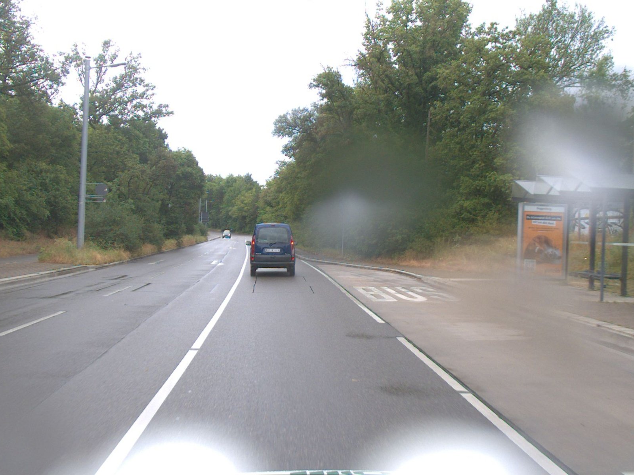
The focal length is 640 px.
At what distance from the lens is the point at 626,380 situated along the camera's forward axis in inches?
270

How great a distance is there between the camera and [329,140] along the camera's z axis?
3807 cm

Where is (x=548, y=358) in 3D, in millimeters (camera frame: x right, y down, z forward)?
(2904, 1442, 8075)

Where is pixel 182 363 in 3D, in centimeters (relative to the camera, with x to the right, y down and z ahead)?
(-154, 138, 732)

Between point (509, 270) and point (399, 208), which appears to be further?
point (399, 208)

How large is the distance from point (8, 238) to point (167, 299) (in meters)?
25.7

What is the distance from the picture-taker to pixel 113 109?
7161cm

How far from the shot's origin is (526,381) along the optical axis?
22.3 ft

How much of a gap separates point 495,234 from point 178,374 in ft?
78.8

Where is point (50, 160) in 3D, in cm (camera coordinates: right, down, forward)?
(-1991, -547, 4741)

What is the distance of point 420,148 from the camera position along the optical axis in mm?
37411

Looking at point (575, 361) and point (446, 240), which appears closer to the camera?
point (575, 361)

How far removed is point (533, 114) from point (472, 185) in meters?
4.11

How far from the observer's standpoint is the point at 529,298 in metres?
13.7

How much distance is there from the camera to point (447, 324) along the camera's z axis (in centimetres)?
1097

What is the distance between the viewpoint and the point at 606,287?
16.5 meters

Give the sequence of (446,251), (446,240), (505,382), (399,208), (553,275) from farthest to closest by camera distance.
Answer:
(399,208) > (446,240) > (446,251) > (553,275) > (505,382)

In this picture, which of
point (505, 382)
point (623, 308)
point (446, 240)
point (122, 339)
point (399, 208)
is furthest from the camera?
point (399, 208)

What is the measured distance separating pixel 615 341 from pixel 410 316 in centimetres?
355

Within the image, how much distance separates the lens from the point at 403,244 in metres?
32.0

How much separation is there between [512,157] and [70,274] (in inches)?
752

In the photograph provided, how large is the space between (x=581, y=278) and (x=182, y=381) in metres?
14.9

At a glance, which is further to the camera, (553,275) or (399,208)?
(399,208)
